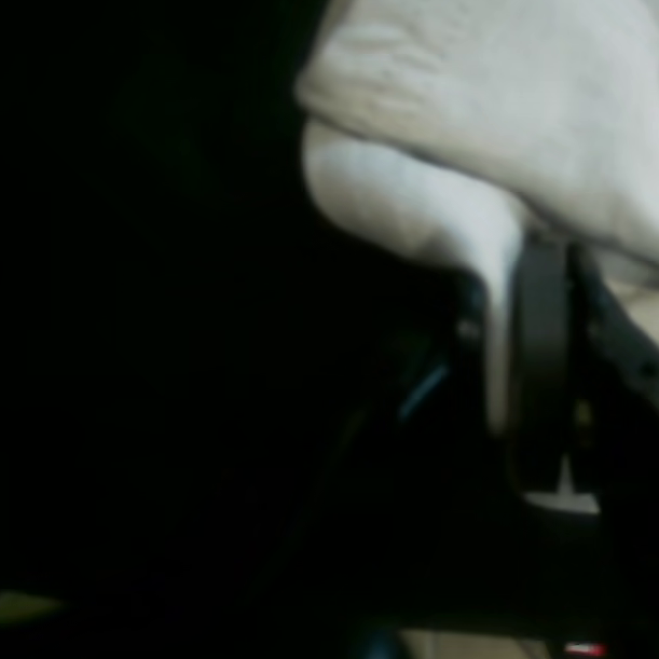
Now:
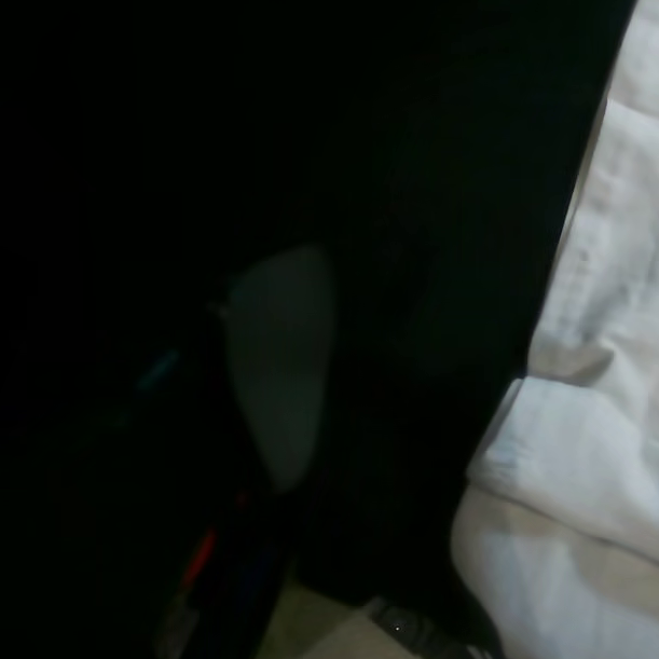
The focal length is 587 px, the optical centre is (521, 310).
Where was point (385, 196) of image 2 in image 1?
out of view
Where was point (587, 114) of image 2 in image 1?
out of view
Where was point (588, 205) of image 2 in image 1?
out of view
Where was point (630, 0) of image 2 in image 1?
out of view
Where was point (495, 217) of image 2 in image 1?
out of view
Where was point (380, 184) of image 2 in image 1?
out of view
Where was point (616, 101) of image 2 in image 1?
out of view
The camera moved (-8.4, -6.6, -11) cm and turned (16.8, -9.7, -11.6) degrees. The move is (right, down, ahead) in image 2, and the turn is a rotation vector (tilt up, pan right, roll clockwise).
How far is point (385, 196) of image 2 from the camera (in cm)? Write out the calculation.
Match in image 1: out of view, so can't triangulate
Depth ≈ 26.7 cm
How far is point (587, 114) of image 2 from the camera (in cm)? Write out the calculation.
Match in image 1: out of view, so can't triangulate
Depth ≈ 26.4 cm
